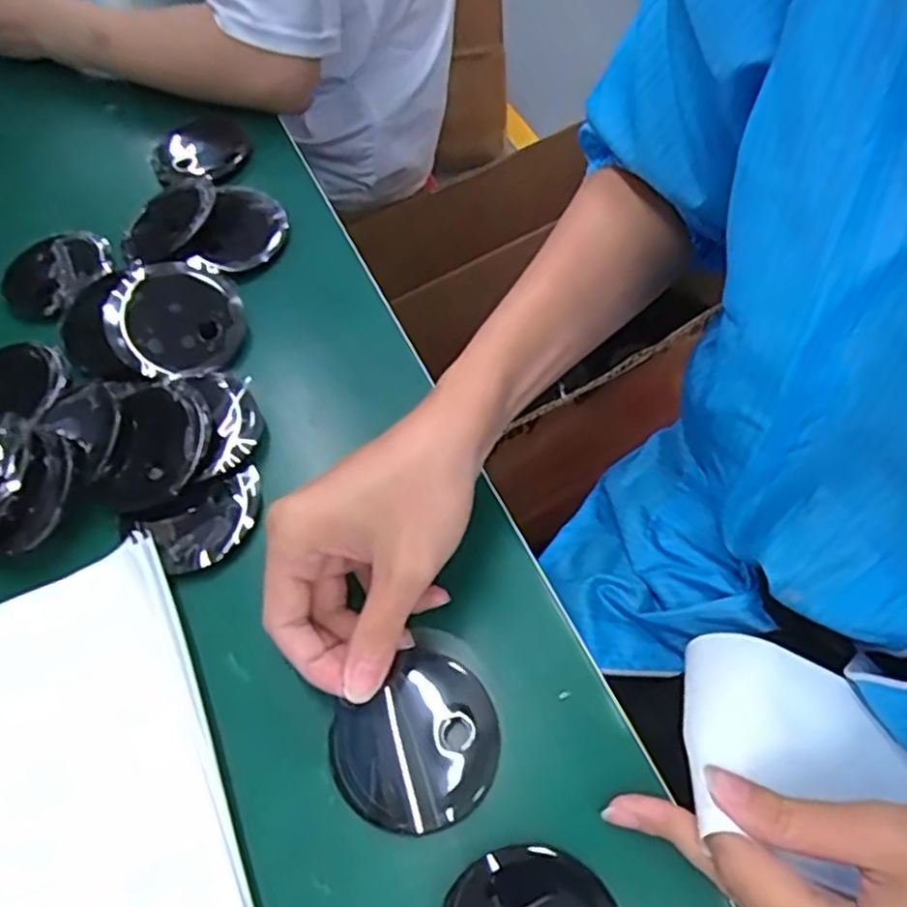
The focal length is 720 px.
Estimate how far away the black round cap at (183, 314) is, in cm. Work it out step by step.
Endpoints: (102, 321), (247, 321)
True span: about 9.4 cm
Span in the image = 247 - 102 = 145 px
Depth = focal length * true span / span in the image = 720 * 9.4 / 145 = 46.7 cm
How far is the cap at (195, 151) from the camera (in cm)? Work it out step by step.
Endpoints: (152, 151), (252, 151)
True span: about 8.1 cm
Span in the image = 252 - 152 = 100 px
Depth = focal length * true span / span in the image = 720 * 8.1 / 100 = 58.3 cm
